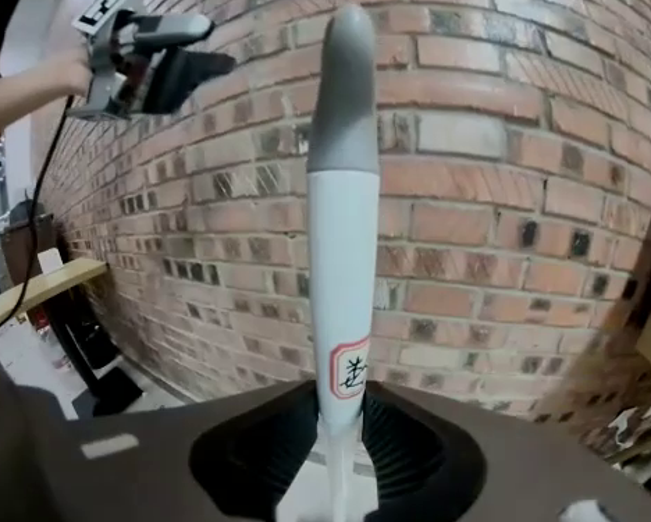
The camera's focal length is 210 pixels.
The brick wall seen at (532, 219) sits 213 millimeters from the camera.
The 3D distance between pixel (505, 241) and the brick wall seen at (532, 219) comes to 51 millimeters.
Pixel (419, 291) sits 299 millimeters from the camera.
From the viewpoint of this photo, pixel (260, 269) is 387 millimeters away.
The distance from pixel (249, 142) to pixel (470, 244) is 374 millimeters.
In camera coordinates, pixel (249, 142) has a depth of 321 millimeters.
Measured from the camera, pixel (408, 351) is 334 millimeters away.
Pixel (505, 241) lies at roughly 235 millimeters from the camera.
